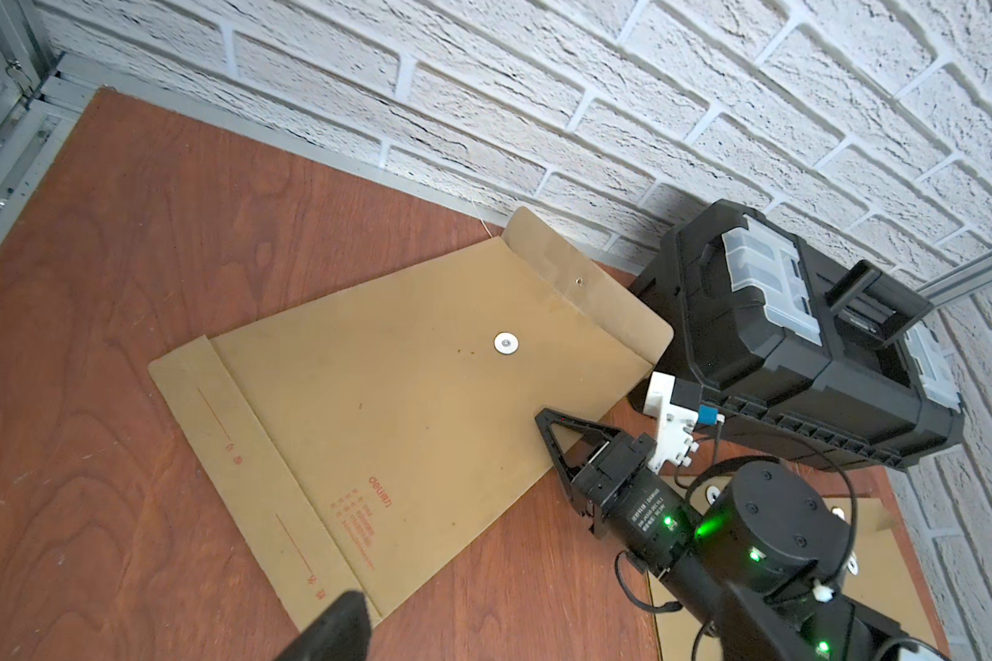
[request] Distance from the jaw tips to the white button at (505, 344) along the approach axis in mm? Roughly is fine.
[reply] 348
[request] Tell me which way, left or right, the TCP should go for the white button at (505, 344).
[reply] left
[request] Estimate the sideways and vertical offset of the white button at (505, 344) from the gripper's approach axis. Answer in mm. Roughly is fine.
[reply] left by 45; down by 94
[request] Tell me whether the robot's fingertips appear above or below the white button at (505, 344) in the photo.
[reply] below
